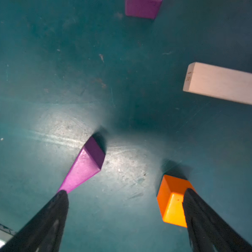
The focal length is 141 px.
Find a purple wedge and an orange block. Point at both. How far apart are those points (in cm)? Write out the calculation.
Purple wedge: pixel (86, 165), depth ≈ 12.6 cm
Orange block: pixel (171, 200), depth ≈ 13.0 cm
Offset across the image ≈ 8.3 cm
Depth offset = 13.0 − 12.6 = 0.4 cm
Total distance = √(offset across the image² + depth offset²) = √(8.3² + 0.4²) = 8.3 cm
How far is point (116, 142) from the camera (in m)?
0.15
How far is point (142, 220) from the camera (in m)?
0.17
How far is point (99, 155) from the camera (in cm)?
14.2
